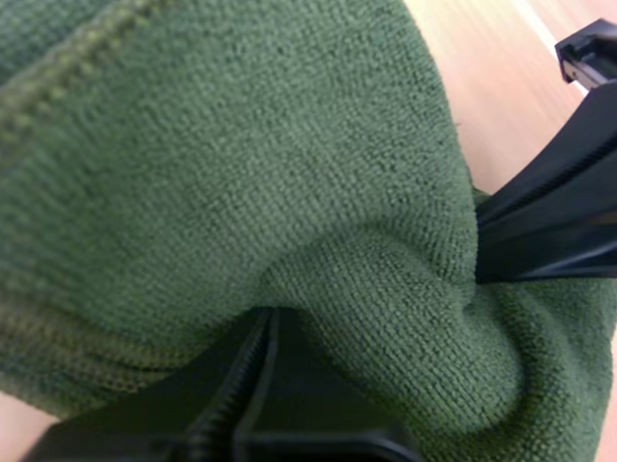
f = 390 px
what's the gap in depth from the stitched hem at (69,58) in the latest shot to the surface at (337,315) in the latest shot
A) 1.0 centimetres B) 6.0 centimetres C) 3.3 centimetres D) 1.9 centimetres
C)
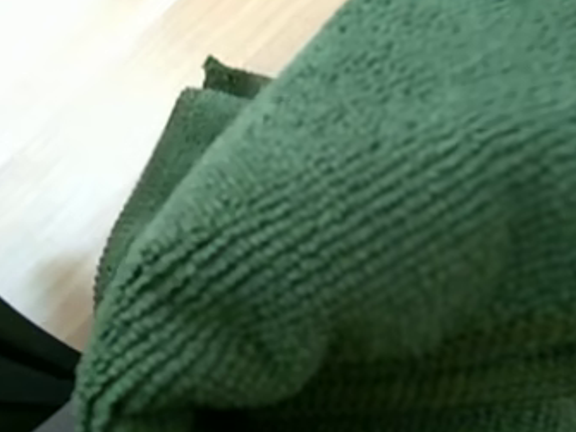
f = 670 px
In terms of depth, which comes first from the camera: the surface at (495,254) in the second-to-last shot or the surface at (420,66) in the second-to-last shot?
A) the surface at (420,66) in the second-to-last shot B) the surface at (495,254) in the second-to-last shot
A)
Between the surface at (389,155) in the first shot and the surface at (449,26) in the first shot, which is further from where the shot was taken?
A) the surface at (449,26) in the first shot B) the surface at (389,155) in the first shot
A)
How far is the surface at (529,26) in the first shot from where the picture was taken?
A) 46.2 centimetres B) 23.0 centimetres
B)
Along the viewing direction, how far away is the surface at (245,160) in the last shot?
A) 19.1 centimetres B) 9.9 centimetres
B)
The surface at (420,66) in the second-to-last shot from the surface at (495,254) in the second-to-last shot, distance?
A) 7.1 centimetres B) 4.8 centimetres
A)
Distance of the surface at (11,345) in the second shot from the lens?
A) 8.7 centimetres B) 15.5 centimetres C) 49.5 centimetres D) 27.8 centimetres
B)
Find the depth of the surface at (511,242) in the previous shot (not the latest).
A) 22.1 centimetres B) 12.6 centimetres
B)
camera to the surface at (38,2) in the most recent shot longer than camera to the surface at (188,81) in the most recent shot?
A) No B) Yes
B)
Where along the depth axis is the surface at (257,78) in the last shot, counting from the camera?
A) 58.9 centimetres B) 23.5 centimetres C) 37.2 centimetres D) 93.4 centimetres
B)
